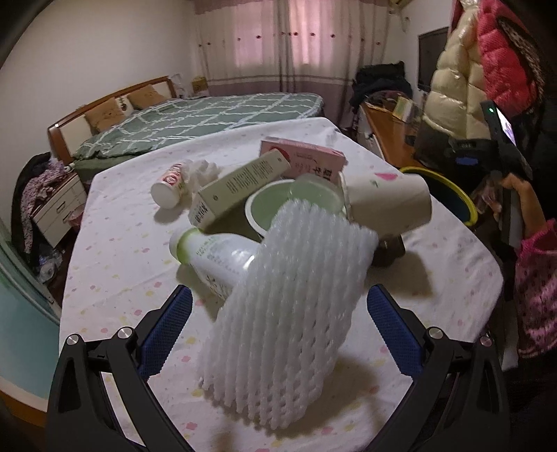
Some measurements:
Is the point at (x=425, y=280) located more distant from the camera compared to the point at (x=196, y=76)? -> No.
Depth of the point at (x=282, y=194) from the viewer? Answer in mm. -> 231 millimetres.
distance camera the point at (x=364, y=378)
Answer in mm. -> 129 millimetres.
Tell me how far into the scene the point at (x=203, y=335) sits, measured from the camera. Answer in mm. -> 162 millimetres.
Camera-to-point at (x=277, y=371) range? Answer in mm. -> 95 millimetres.
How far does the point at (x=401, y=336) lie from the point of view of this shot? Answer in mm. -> 69 millimetres.
